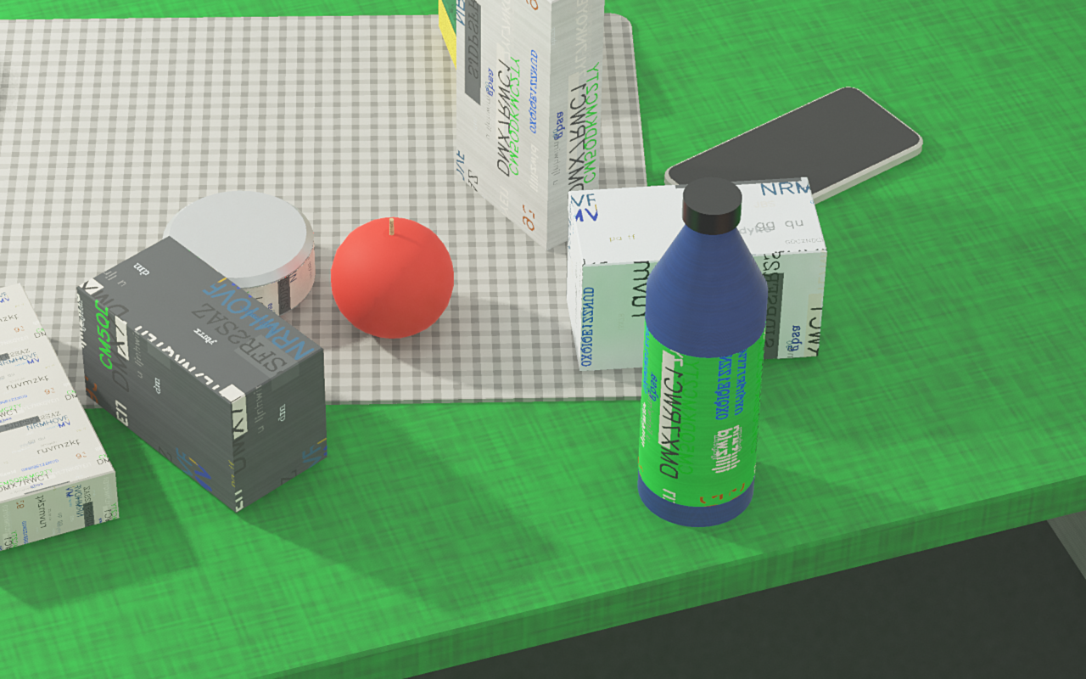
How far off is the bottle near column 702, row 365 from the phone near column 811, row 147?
The 3D distance between the phone near column 811, row 147 and the bottle near column 702, row 365 comes to 1.1 ft.
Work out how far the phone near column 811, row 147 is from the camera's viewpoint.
The distance between the camera and the phone near column 811, row 147 comes out to 7.1 ft.
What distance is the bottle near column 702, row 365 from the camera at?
The picture puts the bottle near column 702, row 365 at a depth of 6.1 ft.
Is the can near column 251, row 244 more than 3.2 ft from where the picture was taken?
Yes
